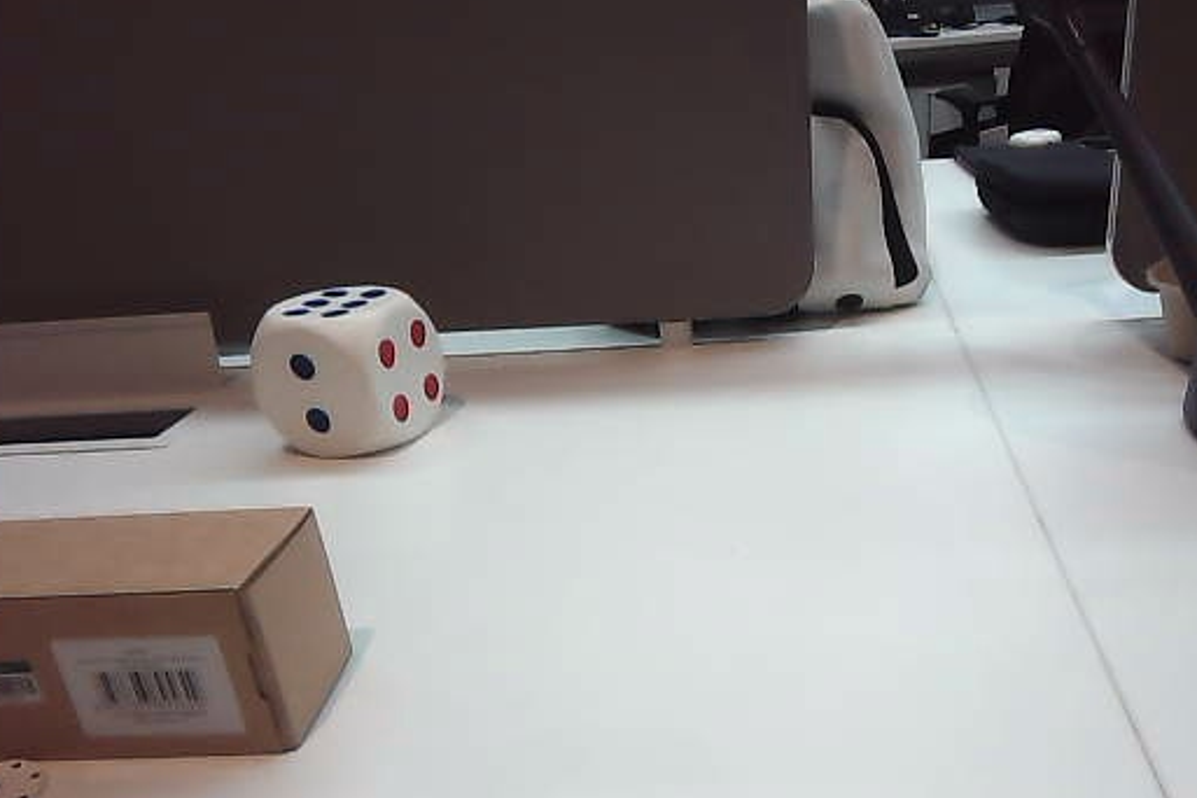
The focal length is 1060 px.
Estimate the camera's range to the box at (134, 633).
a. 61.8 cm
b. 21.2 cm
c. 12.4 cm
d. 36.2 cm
d
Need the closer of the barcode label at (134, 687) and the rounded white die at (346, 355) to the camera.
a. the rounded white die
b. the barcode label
b
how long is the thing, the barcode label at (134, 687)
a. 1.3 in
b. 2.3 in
b
